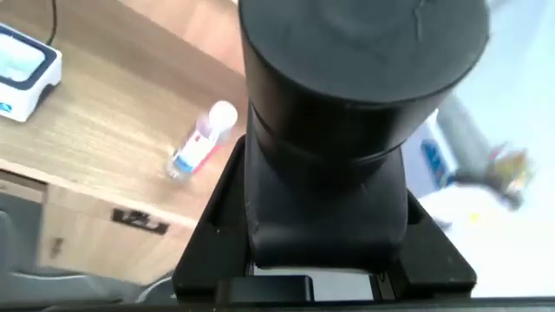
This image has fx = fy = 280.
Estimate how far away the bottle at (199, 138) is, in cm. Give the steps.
Real size ≈ 4.5 cm
Edge pixels: (192, 132), (214, 150)
Apparent size = √((214 - 192)² + (150 - 132)²) = 28 px
Depth = focal length · real size / apparent size = 280 · 4.5 / 28 = 45.0 cm
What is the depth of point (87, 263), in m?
0.704
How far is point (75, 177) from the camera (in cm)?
44.2
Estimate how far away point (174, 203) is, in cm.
52.8
